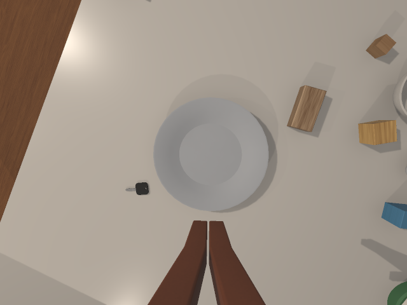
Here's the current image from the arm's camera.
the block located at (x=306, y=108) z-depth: 32.5 cm.
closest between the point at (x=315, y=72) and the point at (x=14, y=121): The point at (x=315, y=72).
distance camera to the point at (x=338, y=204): 37.0 cm.
